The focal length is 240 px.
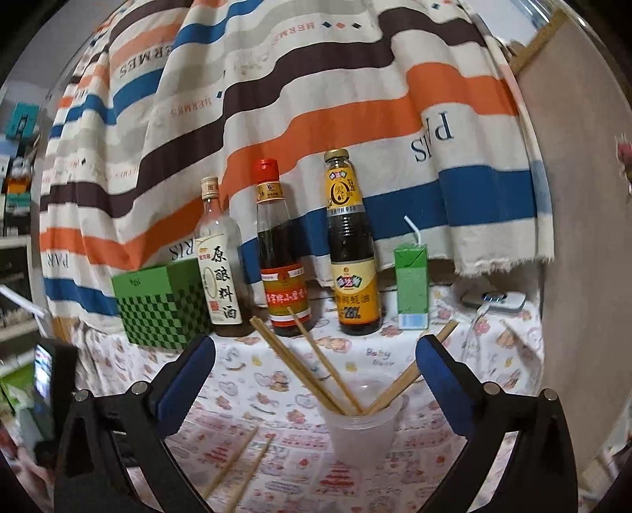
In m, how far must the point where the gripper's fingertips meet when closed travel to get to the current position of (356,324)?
0.19

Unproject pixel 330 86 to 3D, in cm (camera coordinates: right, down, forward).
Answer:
(2.0, -26.3, 28.4)

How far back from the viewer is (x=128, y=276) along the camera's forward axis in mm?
321

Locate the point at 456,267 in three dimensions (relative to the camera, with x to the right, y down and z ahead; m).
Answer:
(0.162, 0.002, 0.248)

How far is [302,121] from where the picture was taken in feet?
0.99

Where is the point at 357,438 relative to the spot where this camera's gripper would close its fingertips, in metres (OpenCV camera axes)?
(0.043, 0.150, 0.082)

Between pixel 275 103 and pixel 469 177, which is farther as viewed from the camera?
pixel 275 103

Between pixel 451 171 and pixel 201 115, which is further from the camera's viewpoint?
pixel 201 115

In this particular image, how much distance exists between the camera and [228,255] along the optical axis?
0.35 meters

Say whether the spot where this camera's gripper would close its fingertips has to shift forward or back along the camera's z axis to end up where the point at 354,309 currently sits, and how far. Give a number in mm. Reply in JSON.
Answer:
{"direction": "forward", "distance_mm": 176}

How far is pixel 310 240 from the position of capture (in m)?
0.35

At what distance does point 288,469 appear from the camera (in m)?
0.23

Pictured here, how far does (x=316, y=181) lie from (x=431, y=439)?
39.5 cm

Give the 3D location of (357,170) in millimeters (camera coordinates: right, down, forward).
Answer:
(58, -134, 319)

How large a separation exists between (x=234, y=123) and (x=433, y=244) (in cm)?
36.6

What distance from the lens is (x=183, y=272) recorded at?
0.34m

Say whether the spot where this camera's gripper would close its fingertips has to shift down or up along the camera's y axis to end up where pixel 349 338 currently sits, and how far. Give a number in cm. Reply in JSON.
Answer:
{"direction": "down", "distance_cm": 5.9}

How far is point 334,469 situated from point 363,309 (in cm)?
21.9

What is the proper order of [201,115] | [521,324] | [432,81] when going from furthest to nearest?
1. [201,115]
2. [521,324]
3. [432,81]

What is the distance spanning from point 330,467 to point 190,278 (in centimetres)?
34.7

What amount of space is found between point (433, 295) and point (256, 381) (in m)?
0.31

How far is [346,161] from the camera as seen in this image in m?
0.30

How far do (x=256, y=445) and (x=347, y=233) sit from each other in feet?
1.09

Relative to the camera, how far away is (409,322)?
0.970 feet

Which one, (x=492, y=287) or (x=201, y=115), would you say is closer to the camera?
(x=492, y=287)

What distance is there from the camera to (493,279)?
0.34 m

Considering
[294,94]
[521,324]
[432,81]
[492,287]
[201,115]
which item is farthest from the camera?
[201,115]
